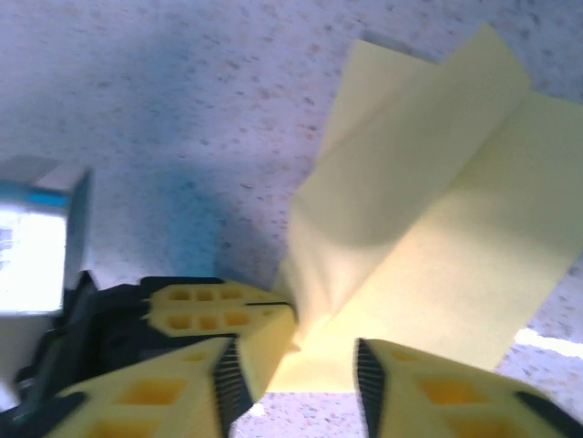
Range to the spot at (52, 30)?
approximately 236 millimeters
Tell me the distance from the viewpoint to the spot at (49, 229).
approximately 102 millimeters
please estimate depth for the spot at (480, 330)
approximately 127 millimeters
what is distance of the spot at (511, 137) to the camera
approximately 108 millimeters
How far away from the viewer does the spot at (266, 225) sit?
approximately 170 millimeters
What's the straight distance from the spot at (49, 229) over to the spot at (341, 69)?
approximately 111 millimeters
